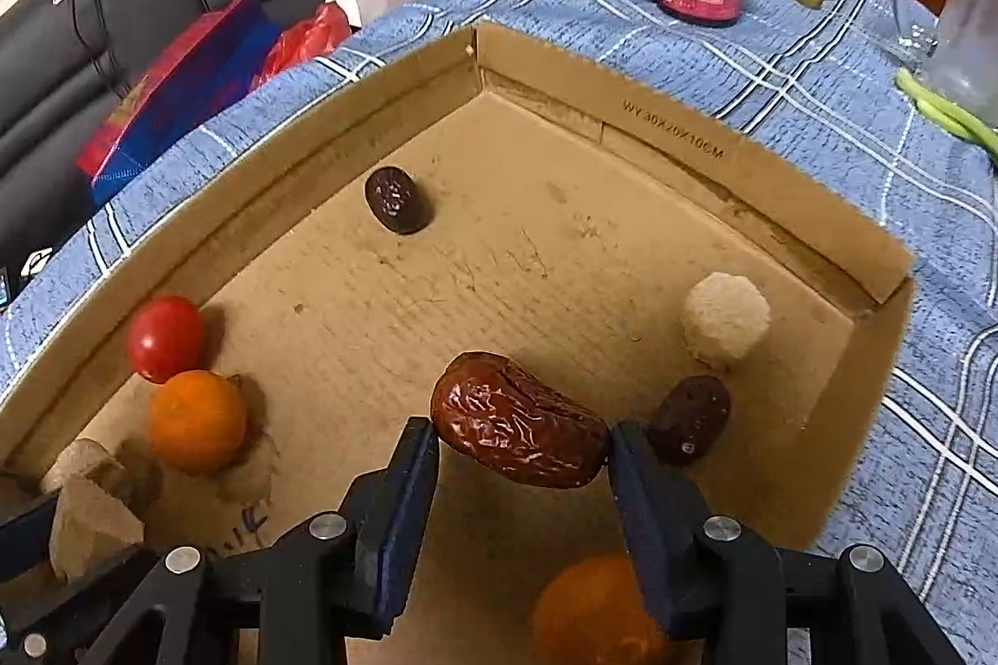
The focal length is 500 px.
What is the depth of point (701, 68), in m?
0.234
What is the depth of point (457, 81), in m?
0.212
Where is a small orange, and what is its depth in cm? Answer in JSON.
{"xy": [198, 409], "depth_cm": 12.2}
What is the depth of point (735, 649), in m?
0.050
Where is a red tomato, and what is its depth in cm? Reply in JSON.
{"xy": [166, 332], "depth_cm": 13.8}
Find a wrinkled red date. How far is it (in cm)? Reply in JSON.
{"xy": [492, 409], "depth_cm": 11.2}
